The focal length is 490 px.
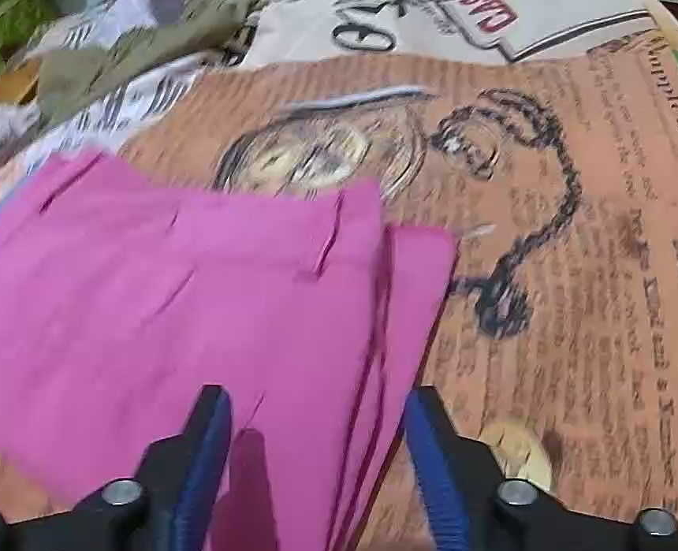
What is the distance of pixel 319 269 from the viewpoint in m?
0.180

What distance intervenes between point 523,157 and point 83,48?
593mm

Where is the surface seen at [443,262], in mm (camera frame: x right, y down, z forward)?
(44, -6, 202)

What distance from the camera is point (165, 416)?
0.145 metres

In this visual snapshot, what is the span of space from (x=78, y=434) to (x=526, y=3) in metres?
0.462

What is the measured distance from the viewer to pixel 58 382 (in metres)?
0.153

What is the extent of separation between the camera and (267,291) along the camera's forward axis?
176mm

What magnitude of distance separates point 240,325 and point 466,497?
109 millimetres

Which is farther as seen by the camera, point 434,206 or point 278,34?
point 278,34

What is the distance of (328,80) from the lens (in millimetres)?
368

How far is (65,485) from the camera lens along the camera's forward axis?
0.422 ft

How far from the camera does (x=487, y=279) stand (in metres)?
0.203

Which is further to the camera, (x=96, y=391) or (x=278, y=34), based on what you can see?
(x=278, y=34)

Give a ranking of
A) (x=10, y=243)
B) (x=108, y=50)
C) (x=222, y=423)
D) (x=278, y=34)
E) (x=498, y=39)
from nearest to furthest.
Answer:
(x=222, y=423) < (x=10, y=243) < (x=498, y=39) < (x=278, y=34) < (x=108, y=50)

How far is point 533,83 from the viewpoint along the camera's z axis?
31.9cm

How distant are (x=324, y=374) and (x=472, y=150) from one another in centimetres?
18.1

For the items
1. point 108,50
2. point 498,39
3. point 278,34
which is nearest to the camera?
point 498,39

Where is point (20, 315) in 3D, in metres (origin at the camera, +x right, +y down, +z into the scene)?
(-0.134, 0.017, 0.175)

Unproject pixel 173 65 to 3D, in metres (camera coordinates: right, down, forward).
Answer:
(-0.151, -0.195, 0.404)

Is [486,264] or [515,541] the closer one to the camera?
[515,541]

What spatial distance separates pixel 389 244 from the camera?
0.205m

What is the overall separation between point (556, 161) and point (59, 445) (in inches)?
11.35

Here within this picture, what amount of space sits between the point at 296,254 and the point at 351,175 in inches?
3.97
